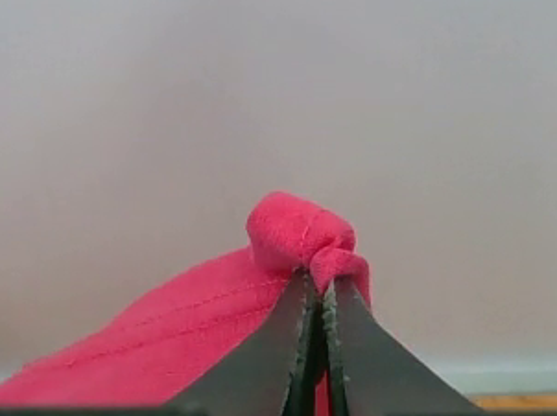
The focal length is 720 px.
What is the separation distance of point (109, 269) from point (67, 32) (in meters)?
0.22

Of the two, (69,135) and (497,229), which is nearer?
(69,135)

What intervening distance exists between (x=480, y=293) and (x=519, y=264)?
4.7 centimetres

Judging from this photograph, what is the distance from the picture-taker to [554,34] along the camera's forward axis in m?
0.46

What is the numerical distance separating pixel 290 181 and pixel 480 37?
17.3 centimetres

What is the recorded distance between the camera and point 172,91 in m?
0.48

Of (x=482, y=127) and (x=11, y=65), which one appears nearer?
(x=11, y=65)

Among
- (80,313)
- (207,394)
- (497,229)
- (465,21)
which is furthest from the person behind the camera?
(80,313)

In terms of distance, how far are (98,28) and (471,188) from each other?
29.4 cm

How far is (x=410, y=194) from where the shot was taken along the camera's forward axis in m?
0.55

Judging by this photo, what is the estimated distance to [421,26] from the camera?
1.489ft

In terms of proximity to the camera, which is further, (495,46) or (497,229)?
(497,229)

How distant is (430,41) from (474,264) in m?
0.22

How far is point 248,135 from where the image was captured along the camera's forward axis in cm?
51.1

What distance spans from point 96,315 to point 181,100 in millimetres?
241

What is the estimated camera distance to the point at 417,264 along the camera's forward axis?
601 mm

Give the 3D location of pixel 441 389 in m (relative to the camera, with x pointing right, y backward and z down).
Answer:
(0.020, -0.087, 0.022)

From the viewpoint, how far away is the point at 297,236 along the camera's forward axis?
141 mm

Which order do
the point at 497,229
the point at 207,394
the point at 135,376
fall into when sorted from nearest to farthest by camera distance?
1. the point at 207,394
2. the point at 135,376
3. the point at 497,229

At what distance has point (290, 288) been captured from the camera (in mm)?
135

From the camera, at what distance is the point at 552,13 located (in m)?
0.45

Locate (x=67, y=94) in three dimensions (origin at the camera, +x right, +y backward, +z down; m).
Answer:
(-0.141, -0.487, -0.076)

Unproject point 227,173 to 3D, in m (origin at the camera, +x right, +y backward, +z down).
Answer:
(-0.037, -0.534, -0.025)
